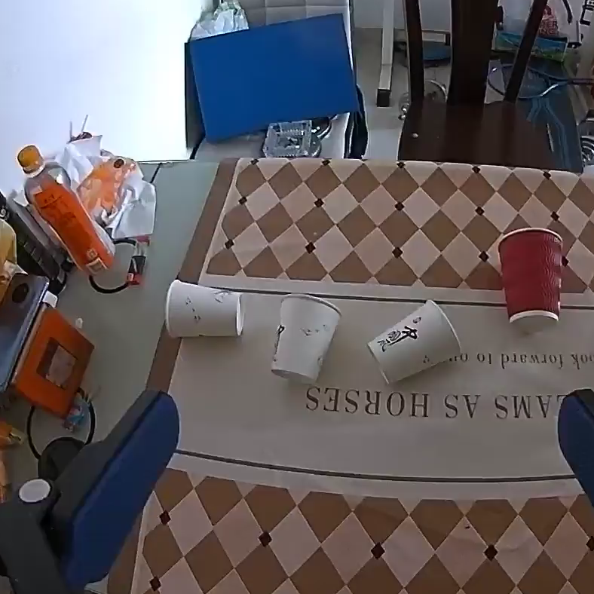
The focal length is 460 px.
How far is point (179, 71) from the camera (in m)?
1.090
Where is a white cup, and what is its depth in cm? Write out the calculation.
Location: (422, 339)
Endpoints: (377, 362), (450, 324)
Span in the image = sqrt((450 - 377)^2 + (362 - 324)^2) = 82 px
Real span: about 9.1 cm
Depth = focal length * real span / span in the image = 460 * 9.1 / 82 = 51.0 cm
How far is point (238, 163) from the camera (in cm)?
76.2
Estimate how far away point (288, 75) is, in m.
1.199
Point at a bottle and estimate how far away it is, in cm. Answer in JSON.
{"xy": [50, 190], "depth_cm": 49.2}
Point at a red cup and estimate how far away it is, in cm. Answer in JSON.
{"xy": [531, 254], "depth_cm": 54.8}
